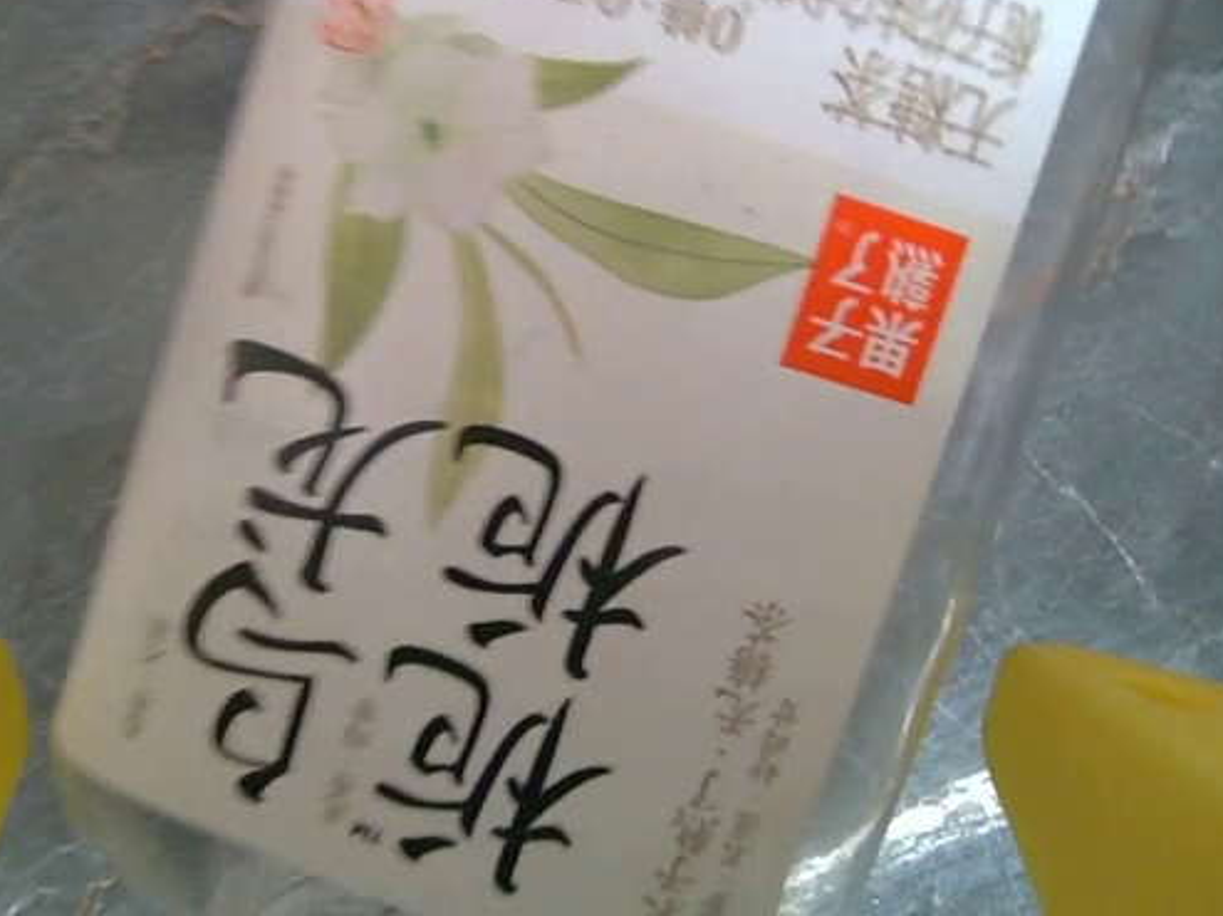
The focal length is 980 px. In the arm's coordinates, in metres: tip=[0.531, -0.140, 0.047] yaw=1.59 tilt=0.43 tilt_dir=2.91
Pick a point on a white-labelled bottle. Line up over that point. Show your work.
White-labelled bottle: pixel (627, 347)
Going straight down, the gripper lands at: (502, 684)
Error right in the picture: about 0.008 m
Error up in the picture: about 0.034 m
Picture right, in the arm's axes = (cos(yaw), sin(yaw)) = (cos(1.59), sin(1.59)) = (-0.019, 1.000)
Picture up, in the arm's axes = (-sin(yaw), cos(yaw)) = (-1.000, -0.019)
Move = error right * picture right + error up * picture up = 0.008 * (-0.019, 1.000) + 0.034 * (-1.000, -0.019) = (-0.034, 0.007) m
Target = tip + move = (0.531, -0.140) + (-0.034, 0.007) = (0.497, -0.133) m
Length of the move = sqrt((-0.034)^2 + 0.007^2) = 0.035 m
Lined up before moving (within 0.02 m)? 0.035 >= 0.02, so no
